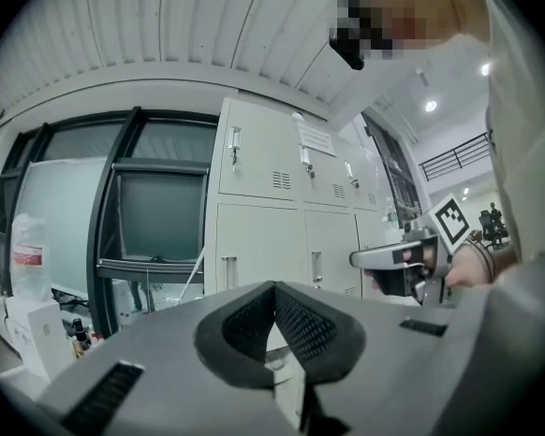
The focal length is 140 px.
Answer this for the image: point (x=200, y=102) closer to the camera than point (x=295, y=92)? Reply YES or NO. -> YES
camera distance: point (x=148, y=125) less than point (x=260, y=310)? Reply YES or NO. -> NO
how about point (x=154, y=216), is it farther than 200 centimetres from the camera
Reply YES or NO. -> NO
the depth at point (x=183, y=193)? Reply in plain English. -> Point (x=183, y=193) has a depth from the camera of 106.2 centimetres.
